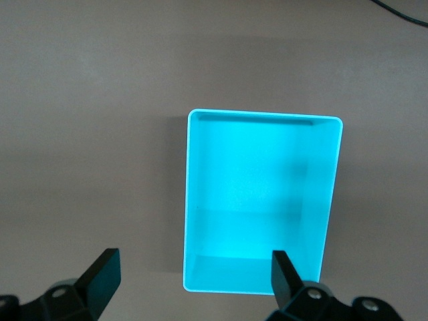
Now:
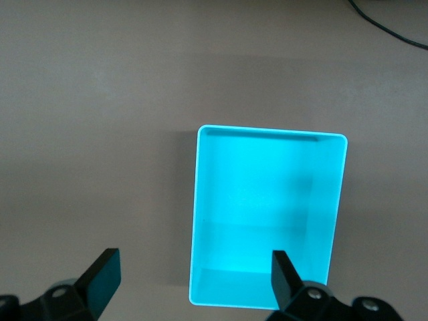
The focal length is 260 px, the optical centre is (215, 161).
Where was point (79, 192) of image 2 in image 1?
[69, 181]
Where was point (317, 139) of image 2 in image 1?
[312, 123]
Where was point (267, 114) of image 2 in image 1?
[261, 97]
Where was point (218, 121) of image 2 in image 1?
[210, 105]
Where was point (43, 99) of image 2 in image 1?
[27, 85]
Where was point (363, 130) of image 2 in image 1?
[359, 113]
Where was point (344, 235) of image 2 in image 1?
[339, 220]
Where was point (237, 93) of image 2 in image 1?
[229, 76]
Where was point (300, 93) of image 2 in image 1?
[295, 76]
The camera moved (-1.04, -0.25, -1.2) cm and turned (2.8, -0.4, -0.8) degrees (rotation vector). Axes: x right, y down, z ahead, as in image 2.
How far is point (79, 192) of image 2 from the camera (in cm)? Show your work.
Same point in image 1: (69, 181)
Lens distortion: small
With the camera's turn undone = (69, 181) rotated by (-2.8, 0.4, 0.8) degrees = (70, 192)
Disparity in x = 70 − 79 = -9 px, too small to triangulate
Depth by eye ≈ 53.1 cm
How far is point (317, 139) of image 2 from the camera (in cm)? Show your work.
Same point in image 1: (312, 123)
Lens distortion: small
With the camera's turn undone = (312, 123) rotated by (-2.8, 0.4, 0.8) degrees = (314, 137)
Disparity in x = 314 − 317 = -3 px, too small to triangulate
Depth by eye ≈ 50.3 cm
